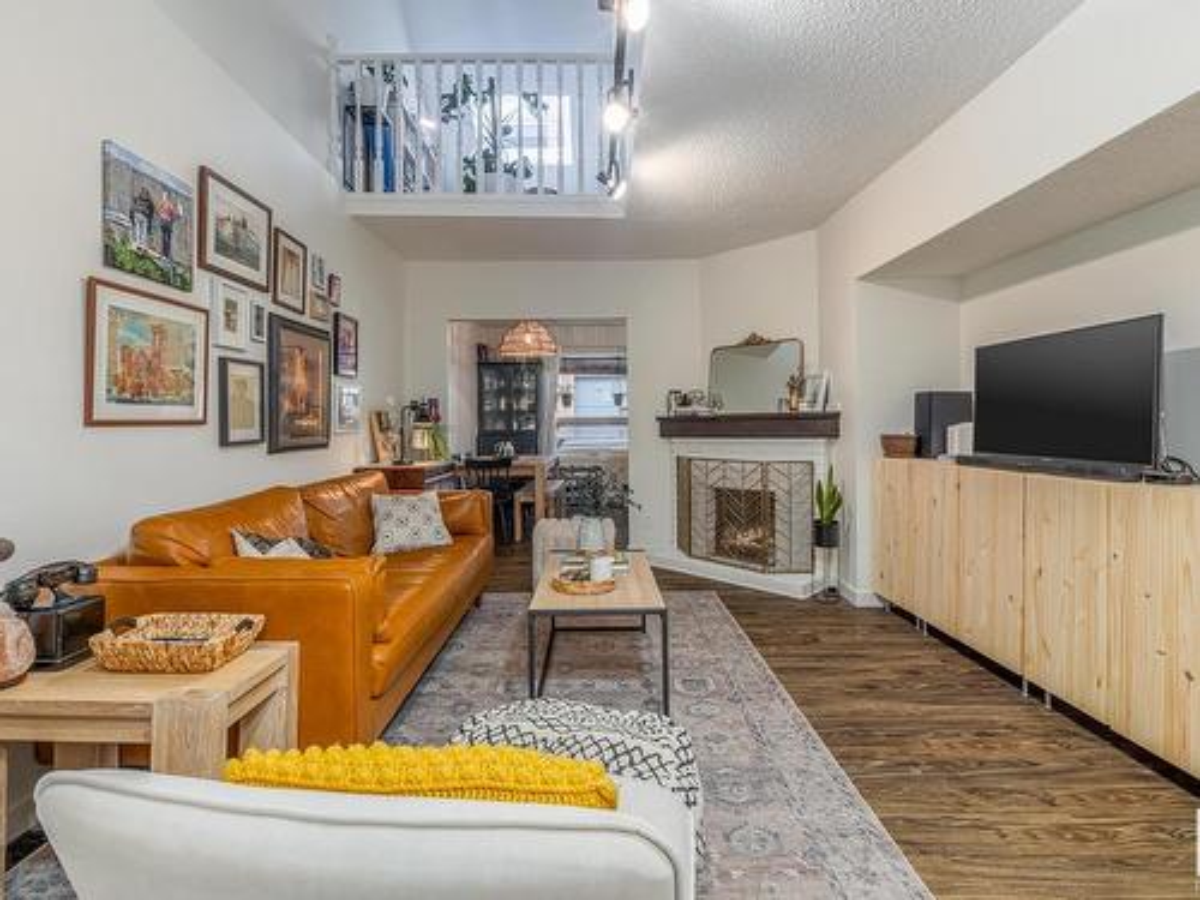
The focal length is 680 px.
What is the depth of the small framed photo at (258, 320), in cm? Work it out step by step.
Edges: (258, 303), (258, 343)
Physical span ≈ 19.2 cm
Apparent span = 343 − 303 = 40 px
Depth = focal length × physical span / apparent span = 680 × 19.2 / 40 = 326.4 cm
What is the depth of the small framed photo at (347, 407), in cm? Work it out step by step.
Edges: (347, 381), (346, 433)
Physical span ≈ 33.8 cm
Apparent span = √((347 − 346)² + (433 − 381)²) = 52 px
Depth = focal length × physical span / apparent span = 680 × 33.8 / 52 = 442.0 cm
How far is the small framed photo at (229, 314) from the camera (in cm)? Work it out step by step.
Edges: (231, 282), (231, 349)
Physical span ≈ 30.2 cm
Apparent span = 349 − 282 = 67 px
Depth = focal length × physical span / apparent span = 680 × 30.2 / 67 = 306.5 cm
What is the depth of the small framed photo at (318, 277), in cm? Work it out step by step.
Edges: (317, 253), (318, 296)
Physical span ≈ 24.9 cm
Apparent span = √((318 − 317)² + (296 − 253)²) = 43 px
Depth = focal length × physical span / apparent span = 680 × 24.9 / 43 = 393.8 cm
